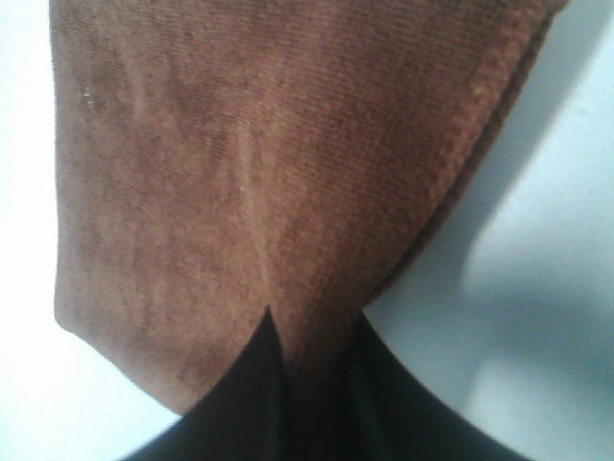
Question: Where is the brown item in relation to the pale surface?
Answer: The brown cloth is over the pale surface.

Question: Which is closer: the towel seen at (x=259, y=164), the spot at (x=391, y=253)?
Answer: spot at (x=391, y=253)

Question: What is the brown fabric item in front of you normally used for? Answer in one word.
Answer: Wiping

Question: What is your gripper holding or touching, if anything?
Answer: My gripper appears to be pinching the brown cloth at the bottom of the view.

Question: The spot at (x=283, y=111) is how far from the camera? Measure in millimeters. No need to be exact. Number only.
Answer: 111

